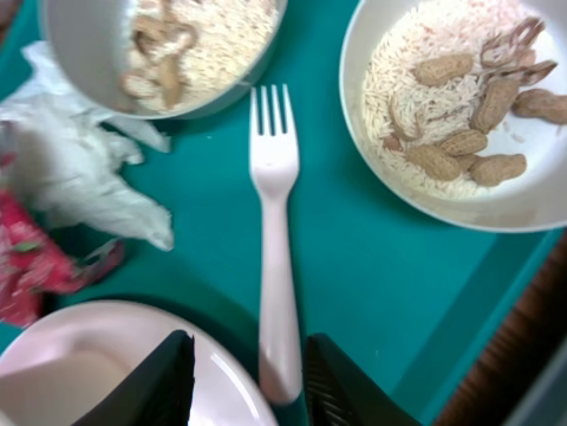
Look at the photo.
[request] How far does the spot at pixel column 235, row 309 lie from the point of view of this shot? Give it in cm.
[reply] roughly 20.5 cm
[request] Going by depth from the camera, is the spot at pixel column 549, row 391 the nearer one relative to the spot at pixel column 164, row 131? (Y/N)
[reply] Y
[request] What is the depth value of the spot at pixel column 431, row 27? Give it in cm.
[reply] roughly 18.1 cm
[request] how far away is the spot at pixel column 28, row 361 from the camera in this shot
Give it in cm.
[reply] roughly 20.5 cm
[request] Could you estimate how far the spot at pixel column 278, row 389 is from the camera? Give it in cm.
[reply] roughly 19.2 cm
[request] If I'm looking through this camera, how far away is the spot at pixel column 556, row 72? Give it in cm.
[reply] roughly 18.1 cm
